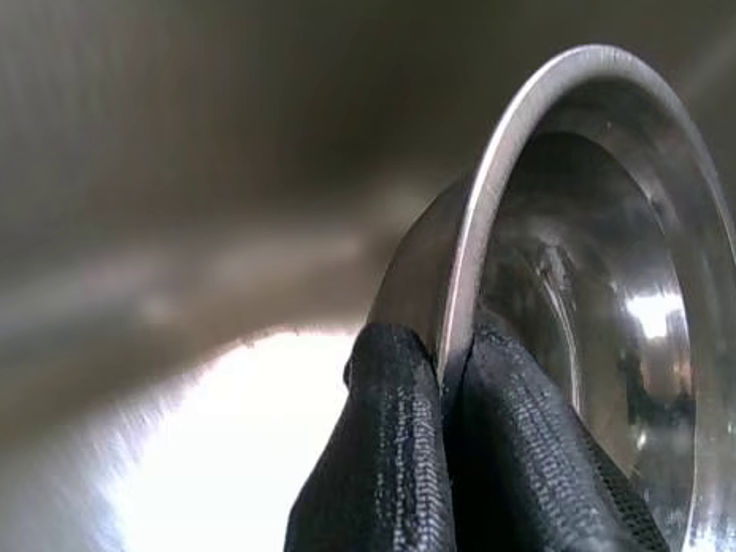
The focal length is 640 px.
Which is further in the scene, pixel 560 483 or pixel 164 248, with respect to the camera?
pixel 164 248

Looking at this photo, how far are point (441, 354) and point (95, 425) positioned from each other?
0.227 meters

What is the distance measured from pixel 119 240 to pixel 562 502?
0.815 ft

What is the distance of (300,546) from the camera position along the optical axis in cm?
6.2

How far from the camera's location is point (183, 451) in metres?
0.277

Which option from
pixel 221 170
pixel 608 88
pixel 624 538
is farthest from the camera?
pixel 221 170

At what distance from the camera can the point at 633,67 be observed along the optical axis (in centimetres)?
13.6

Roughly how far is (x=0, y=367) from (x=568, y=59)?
24.8 cm

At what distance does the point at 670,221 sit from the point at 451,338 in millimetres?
121

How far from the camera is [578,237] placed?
0.177 metres

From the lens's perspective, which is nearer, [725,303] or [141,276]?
[725,303]

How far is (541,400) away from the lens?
0.246ft

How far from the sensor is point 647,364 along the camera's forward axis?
0.188m

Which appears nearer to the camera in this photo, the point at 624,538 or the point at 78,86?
the point at 624,538

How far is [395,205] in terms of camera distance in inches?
14.06

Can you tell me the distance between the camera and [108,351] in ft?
0.925

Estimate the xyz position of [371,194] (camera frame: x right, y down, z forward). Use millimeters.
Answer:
(2, -44, 348)

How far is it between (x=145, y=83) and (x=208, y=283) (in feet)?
0.374

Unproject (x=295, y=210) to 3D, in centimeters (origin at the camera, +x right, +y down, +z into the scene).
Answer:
(-3.6, -3.3, 32.5)

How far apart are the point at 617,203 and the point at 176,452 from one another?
0.205m

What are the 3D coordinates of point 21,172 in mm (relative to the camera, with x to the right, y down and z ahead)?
(-117, -35, 221)

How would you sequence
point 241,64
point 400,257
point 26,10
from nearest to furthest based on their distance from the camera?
point 400,257 < point 26,10 < point 241,64

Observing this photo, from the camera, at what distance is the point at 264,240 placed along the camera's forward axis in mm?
323
